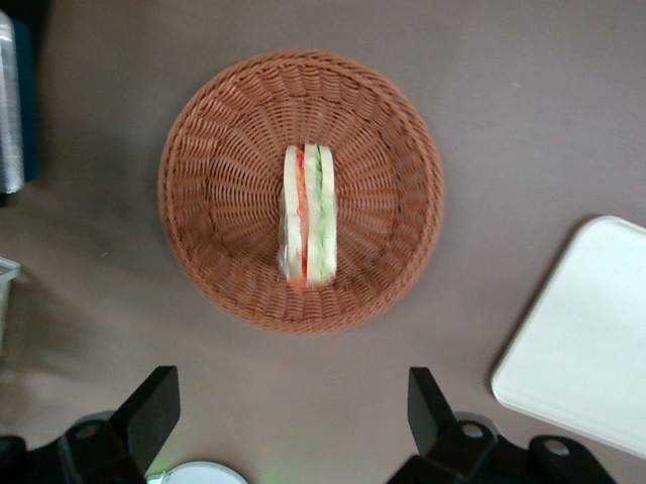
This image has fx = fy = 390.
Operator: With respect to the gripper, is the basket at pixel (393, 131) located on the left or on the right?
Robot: Right.
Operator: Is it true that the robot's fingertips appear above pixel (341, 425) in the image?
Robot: Yes.
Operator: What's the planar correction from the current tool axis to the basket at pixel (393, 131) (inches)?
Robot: The gripper should go 3.2 inches to the right and 5.1 inches up.
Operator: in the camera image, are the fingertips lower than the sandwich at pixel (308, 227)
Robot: Yes.
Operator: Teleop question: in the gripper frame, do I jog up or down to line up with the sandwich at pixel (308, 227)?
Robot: The gripper should go up.
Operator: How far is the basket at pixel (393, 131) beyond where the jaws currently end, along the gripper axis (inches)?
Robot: Around 10.2 inches to go.
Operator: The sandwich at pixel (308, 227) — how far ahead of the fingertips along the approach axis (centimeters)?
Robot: 21.1 centimeters from the fingertips.
